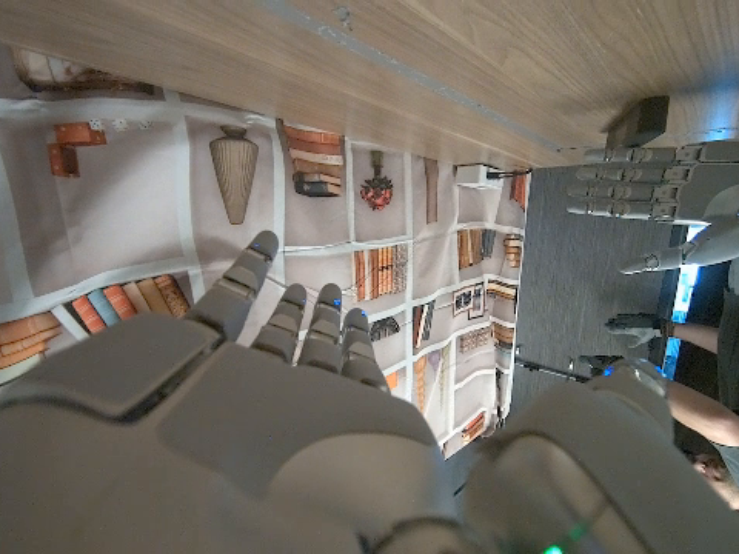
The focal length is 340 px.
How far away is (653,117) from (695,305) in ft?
5.570

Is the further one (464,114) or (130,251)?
(464,114)

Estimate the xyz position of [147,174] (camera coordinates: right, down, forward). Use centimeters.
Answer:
(-29.3, -12.4, 43.9)

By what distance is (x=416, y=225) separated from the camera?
2.817ft

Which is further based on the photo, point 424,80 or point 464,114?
point 464,114

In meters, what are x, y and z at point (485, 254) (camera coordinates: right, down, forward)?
(0.372, -0.065, 1.128)

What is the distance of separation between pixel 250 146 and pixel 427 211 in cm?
48.9

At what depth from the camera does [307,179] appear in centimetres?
61.5

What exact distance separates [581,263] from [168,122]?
6.764ft

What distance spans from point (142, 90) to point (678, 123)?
2.517 feet

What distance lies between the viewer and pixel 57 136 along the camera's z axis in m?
0.382

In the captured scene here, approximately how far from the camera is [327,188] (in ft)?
2.154

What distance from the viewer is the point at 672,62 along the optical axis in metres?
0.354

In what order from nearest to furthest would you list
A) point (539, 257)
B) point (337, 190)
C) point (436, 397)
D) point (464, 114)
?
point (464, 114)
point (337, 190)
point (436, 397)
point (539, 257)

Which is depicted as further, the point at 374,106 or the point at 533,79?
the point at 374,106

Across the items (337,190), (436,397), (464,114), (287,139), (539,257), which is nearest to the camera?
(464,114)

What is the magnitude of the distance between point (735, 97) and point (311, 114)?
541 millimetres

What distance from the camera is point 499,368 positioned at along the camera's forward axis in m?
1.260

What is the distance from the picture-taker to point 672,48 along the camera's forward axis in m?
0.330

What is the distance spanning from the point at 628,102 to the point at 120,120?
64.3 cm

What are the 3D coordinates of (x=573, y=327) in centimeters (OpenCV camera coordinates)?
(114.4, 26.3, 198.2)

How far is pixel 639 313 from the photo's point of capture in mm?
1782

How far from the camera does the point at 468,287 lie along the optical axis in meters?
1.060
